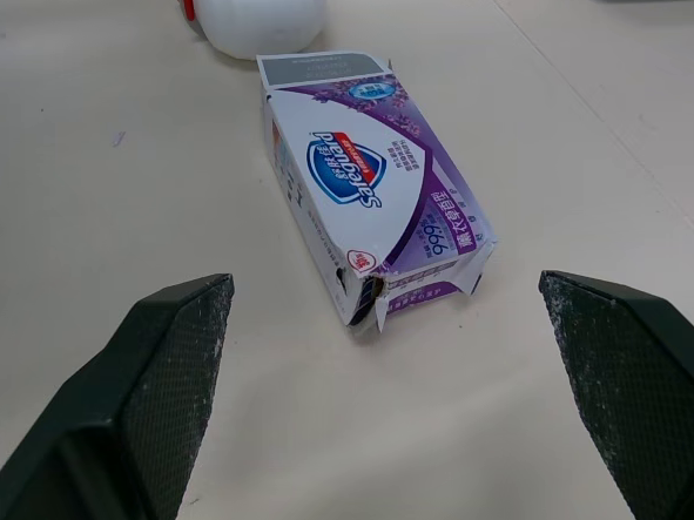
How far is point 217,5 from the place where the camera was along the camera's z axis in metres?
0.20

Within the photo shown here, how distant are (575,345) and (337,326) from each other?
9.0 centimetres

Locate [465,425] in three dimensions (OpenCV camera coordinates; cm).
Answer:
(3.6, 5.0, 14.0)

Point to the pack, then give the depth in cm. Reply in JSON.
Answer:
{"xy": [368, 189], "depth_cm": 15.4}

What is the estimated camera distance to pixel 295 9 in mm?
210

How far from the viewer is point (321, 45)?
0.26 meters

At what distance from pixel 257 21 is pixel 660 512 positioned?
22.0cm

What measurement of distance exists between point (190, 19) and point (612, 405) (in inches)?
9.61

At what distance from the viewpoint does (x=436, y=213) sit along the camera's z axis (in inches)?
5.98

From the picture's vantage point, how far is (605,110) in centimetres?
26.4

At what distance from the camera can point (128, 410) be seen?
0.06 meters

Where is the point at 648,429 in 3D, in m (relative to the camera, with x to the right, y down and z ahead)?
(0.045, 0.025, 0.068)

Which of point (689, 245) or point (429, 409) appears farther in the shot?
point (689, 245)

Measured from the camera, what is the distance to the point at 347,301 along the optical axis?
0.15 meters

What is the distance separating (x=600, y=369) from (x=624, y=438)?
1.2 centimetres

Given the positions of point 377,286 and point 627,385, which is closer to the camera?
point 627,385

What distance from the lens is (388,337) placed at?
0.539 feet

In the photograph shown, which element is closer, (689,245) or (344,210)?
(344,210)
